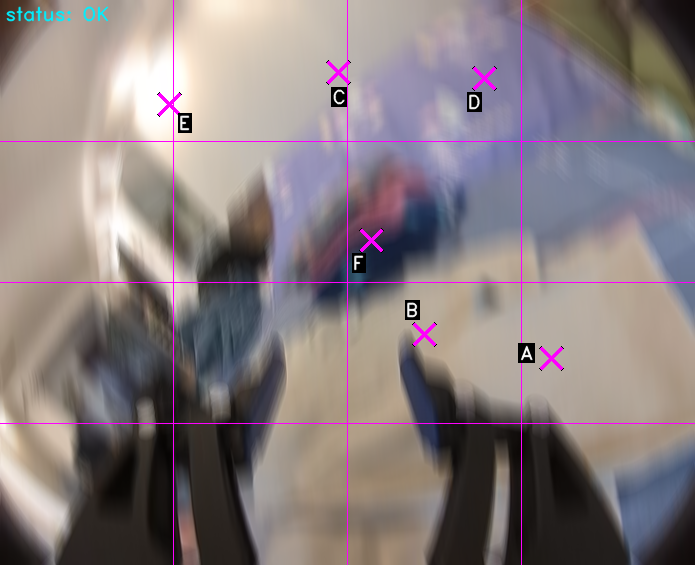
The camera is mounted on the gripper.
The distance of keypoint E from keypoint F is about 1927 mm.
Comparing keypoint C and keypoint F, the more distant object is keypoint C.
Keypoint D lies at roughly 563 mm from the camera.
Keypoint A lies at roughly 120 mm from the camera.
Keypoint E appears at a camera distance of 1229 mm.
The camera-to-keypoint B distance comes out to 223 mm.
